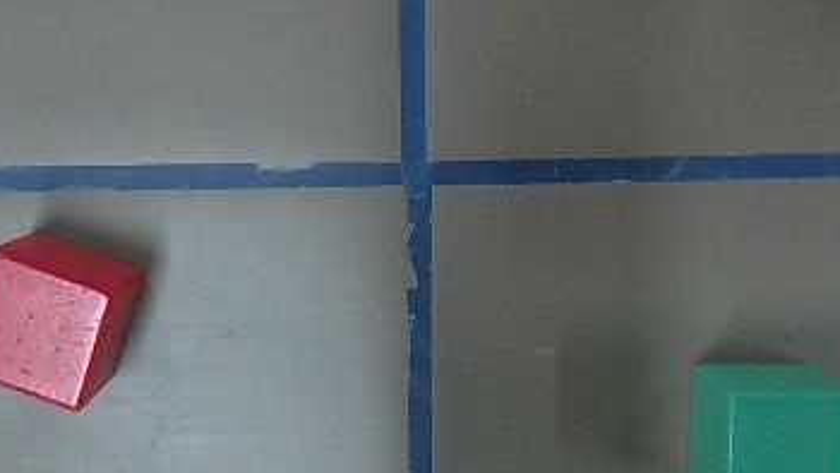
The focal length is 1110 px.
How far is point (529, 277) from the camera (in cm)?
44.4
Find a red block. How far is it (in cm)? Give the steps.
Location: (56, 306)
Opposite edges: (25, 391), (73, 248)
Span in the image = √((73 − 25)² + (391 − 248)²) = 151 px
True span ≈ 5.8 cm
Distance from the camera = focal length × true span ÷ span in the image = 1110 × 5.8 ÷ 151 = 42.6 cm
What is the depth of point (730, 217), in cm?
44.0
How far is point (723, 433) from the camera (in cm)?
41.7
